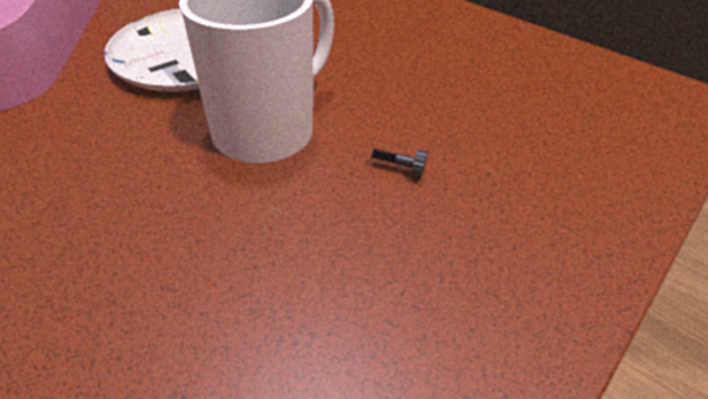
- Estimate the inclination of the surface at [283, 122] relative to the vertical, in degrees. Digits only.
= 1
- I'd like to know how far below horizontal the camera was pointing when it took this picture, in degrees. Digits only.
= 46
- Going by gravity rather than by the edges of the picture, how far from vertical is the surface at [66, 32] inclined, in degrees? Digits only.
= 0
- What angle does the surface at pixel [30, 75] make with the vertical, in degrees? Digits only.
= 0
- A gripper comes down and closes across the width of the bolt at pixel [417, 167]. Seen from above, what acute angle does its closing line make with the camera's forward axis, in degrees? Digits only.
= 18
